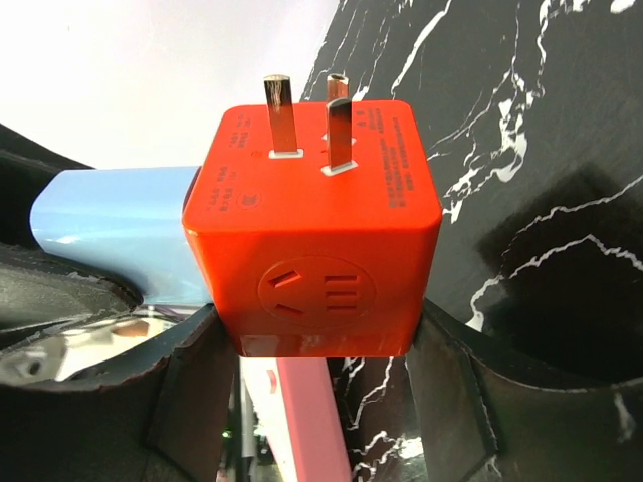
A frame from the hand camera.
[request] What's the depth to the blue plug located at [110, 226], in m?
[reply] 0.102 m
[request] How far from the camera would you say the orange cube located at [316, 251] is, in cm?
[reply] 9.0 cm
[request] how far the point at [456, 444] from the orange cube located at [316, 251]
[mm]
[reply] 52 mm
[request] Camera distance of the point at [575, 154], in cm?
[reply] 11.8 cm
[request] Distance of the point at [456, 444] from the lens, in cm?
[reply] 8.4 cm
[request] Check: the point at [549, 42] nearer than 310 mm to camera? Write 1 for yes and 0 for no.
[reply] 1
